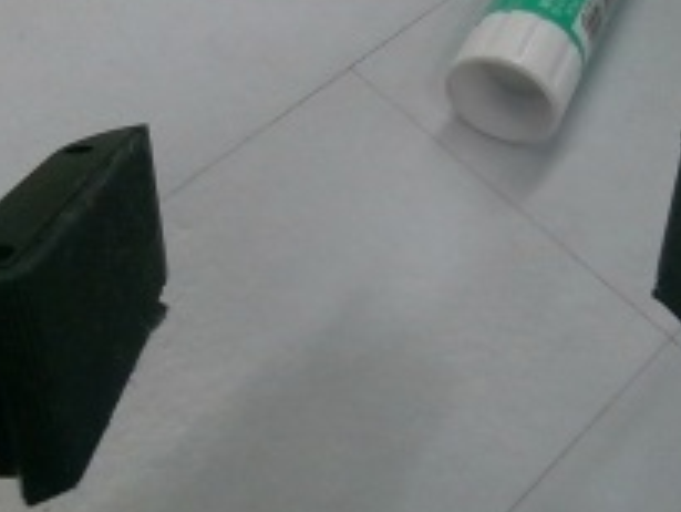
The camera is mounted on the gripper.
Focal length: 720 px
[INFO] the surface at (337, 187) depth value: 6.1 inches
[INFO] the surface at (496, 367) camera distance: 5.3 inches
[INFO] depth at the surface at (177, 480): 5.1 inches
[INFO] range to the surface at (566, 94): 5.6 inches
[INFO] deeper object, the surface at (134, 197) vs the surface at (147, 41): the surface at (147, 41)
